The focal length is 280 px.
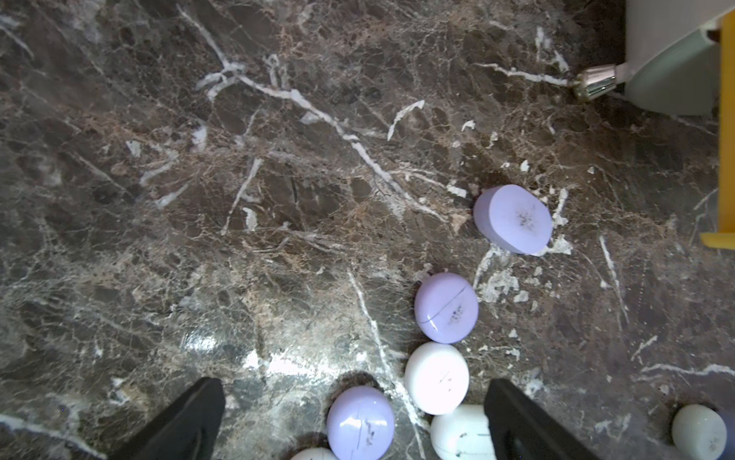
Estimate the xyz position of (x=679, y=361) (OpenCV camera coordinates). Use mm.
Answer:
(314, 124, 297)

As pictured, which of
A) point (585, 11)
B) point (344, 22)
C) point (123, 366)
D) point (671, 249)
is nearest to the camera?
point (123, 366)

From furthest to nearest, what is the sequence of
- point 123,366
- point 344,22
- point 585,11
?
point 585,11, point 344,22, point 123,366

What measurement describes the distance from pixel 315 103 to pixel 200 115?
0.252 ft

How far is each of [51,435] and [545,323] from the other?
1.202ft

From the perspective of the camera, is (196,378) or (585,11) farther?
(585,11)

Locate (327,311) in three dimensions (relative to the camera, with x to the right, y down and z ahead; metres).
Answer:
(-0.030, 0.056, 0.205)

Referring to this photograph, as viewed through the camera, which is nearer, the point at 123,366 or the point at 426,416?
the point at 123,366

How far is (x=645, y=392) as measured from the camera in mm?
286

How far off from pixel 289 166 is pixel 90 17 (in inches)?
5.68

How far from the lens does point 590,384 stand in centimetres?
26.9

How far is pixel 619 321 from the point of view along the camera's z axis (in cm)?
27.7

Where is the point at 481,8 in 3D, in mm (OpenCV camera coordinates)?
(93, -169, 236)

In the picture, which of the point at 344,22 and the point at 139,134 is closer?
the point at 139,134

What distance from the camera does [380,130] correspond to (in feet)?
0.705

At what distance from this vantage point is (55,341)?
16.2 cm

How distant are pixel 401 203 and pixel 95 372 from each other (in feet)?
0.752

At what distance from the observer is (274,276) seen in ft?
0.641

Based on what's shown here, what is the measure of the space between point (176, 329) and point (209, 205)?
80 millimetres

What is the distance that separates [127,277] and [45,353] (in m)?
0.062

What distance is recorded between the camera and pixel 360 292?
212 millimetres

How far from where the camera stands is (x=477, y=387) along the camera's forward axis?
0.783ft

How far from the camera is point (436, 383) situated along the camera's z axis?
20.6 cm
